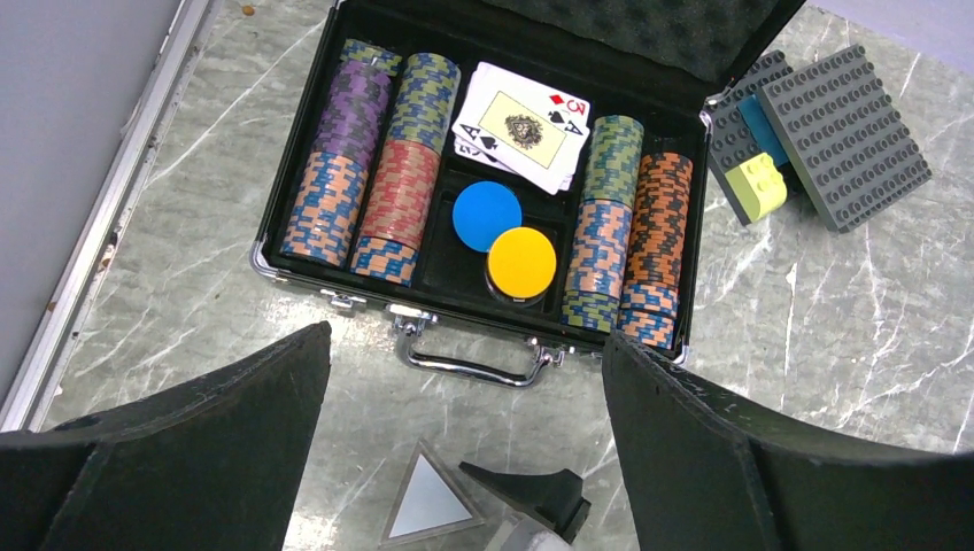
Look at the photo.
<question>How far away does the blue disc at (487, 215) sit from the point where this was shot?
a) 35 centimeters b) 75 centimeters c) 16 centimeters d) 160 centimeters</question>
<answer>a)</answer>
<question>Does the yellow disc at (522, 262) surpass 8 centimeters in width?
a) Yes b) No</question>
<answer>b)</answer>
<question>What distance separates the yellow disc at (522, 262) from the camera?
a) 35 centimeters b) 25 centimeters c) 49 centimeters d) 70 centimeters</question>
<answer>a)</answer>
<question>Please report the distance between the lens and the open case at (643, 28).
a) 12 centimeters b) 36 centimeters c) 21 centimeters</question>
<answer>b)</answer>
